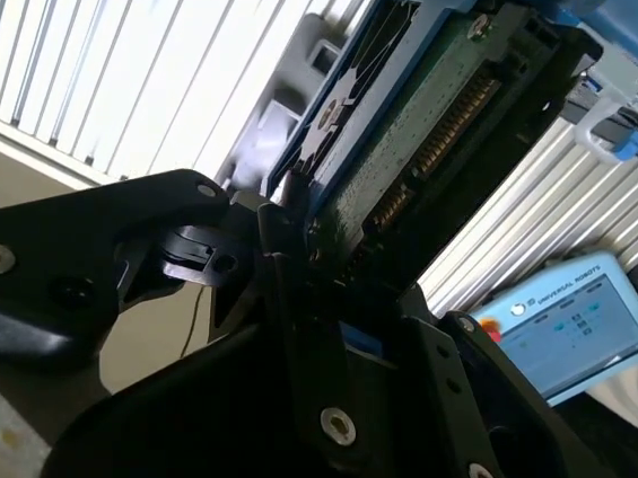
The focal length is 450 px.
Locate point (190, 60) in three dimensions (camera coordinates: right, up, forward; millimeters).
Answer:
(-127, 177, 434)

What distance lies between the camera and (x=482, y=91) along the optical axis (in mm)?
92

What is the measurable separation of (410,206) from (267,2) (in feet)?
1.24

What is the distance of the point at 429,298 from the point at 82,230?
1.789ft

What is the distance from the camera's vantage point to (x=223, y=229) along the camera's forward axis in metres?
0.11

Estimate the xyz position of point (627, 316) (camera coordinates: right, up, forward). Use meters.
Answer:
(0.391, -0.098, 0.572)

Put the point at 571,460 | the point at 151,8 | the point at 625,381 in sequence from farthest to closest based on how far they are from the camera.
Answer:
the point at 625,381 > the point at 151,8 > the point at 571,460

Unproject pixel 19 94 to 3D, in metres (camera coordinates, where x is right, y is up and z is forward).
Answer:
(-0.311, 0.151, 0.451)

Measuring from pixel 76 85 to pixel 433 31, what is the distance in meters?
0.45

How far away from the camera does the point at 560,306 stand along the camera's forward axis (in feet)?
1.85

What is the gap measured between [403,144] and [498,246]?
48.0cm

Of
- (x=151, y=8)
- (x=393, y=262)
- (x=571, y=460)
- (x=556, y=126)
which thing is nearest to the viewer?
(x=571, y=460)

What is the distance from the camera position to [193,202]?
0.10 meters

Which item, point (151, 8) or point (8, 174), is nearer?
point (151, 8)

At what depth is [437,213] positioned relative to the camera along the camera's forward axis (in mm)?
102

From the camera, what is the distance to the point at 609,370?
2.052 ft

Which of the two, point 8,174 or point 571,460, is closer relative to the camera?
point 571,460

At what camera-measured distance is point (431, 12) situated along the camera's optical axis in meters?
0.11

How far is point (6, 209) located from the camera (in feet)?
0.25

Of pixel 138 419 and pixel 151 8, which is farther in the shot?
pixel 151 8

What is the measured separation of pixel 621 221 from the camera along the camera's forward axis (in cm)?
52.5

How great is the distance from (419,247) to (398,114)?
0.03 metres

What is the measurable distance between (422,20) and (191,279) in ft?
0.29
